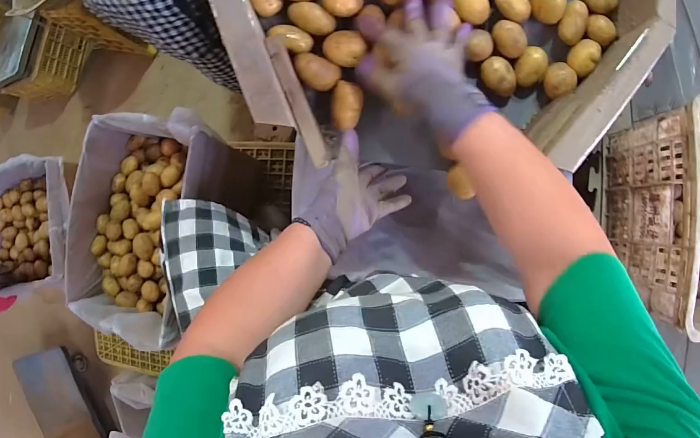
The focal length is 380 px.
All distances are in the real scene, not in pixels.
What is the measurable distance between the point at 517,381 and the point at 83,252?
87.2cm

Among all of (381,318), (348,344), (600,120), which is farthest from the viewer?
(600,120)

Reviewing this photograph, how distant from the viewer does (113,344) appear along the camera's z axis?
106.0 centimetres

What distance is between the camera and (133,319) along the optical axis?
68.4cm

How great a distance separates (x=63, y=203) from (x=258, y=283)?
28.22 inches

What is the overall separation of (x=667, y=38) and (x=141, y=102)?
167.9cm

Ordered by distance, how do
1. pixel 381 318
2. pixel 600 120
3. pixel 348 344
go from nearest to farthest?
pixel 348 344, pixel 381 318, pixel 600 120

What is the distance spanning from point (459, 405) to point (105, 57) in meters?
1.91

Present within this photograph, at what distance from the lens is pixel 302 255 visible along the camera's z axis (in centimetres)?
37.4

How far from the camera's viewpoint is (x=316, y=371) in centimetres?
22.4

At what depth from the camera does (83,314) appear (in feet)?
2.20

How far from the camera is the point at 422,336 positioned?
25.4 centimetres

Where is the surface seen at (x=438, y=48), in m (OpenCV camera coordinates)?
(0.098, -0.194, 0.390)

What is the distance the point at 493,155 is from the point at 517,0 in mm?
235

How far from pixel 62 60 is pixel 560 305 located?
81.63 inches

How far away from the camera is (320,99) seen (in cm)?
48.6

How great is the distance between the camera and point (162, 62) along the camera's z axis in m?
1.39

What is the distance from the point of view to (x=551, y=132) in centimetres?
38.1

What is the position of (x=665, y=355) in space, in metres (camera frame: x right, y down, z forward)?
(0.208, 0.083, 0.173)

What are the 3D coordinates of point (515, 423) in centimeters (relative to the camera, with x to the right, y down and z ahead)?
(9.0, 10.8, 17.0)

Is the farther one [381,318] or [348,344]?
[381,318]
